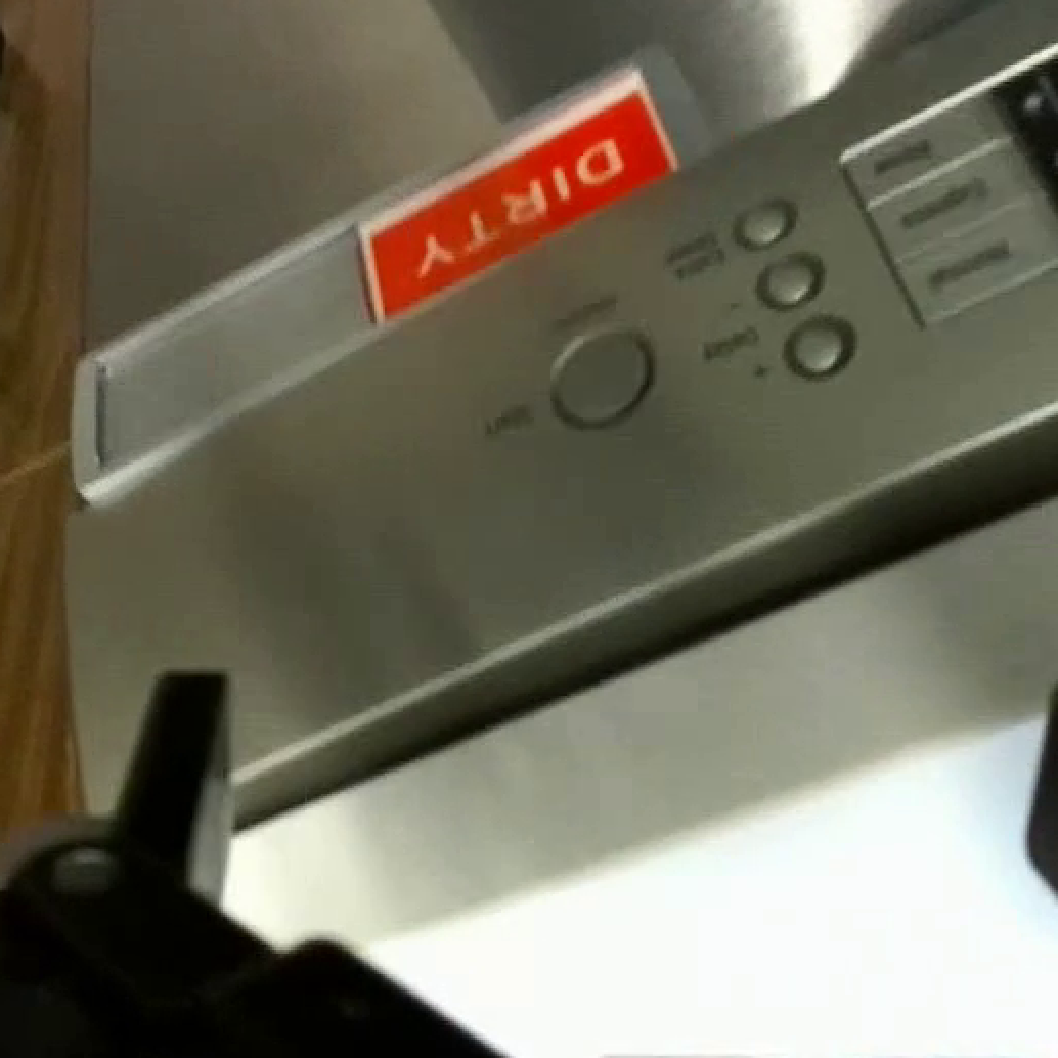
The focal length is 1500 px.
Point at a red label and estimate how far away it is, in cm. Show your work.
Location: (588, 158)
Edges: (366, 274), (657, 120)
Size in the image = sqrt((657 - 366)^2 + (274 - 120)^2) = 329 px
Actual size: about 7.8 cm
Distance = focal length * actual size / size in the image = 1500 * 7.8 / 329 = 35.6 cm
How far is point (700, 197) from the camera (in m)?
0.318
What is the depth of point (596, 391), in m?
0.310
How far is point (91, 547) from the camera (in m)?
0.375
